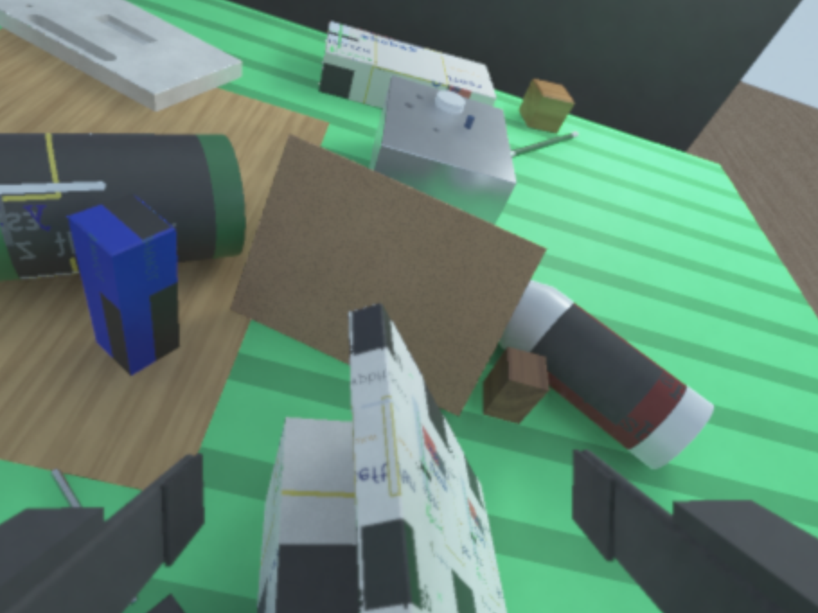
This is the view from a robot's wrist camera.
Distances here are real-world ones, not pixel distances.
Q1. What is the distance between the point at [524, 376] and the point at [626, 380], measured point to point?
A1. 5.4 cm.

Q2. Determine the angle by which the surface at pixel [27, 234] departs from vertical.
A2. 18°.

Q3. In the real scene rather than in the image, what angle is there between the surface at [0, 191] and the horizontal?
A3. 40°.

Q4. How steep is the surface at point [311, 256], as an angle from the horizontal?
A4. 62°.

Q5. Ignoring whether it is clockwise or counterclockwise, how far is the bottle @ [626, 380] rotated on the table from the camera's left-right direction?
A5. 40°.

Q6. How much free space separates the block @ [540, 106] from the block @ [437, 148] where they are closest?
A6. 13.0 cm.

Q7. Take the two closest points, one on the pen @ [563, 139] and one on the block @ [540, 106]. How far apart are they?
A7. 0.8 cm.

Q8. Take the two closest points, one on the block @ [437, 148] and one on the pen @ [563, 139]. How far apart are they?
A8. 4.4 cm.

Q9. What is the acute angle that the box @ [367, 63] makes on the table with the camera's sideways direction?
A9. 3°.

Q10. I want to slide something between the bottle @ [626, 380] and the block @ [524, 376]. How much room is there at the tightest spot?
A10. 0.7 cm.

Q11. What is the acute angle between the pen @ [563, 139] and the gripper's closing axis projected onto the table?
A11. 41°.

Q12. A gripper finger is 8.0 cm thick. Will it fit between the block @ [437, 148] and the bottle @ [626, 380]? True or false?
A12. False.

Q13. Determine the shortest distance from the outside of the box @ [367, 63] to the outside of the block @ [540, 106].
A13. 5.3 cm.

